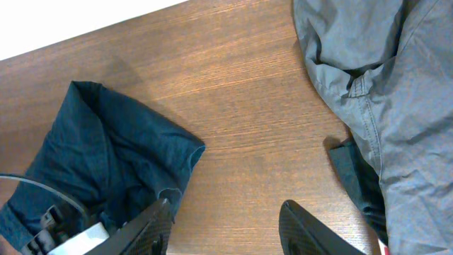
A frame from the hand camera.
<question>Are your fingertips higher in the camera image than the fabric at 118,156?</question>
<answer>no</answer>
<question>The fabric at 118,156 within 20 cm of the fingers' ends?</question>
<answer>no</answer>
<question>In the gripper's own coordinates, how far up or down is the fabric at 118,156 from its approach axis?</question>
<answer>12.0 cm down</answer>
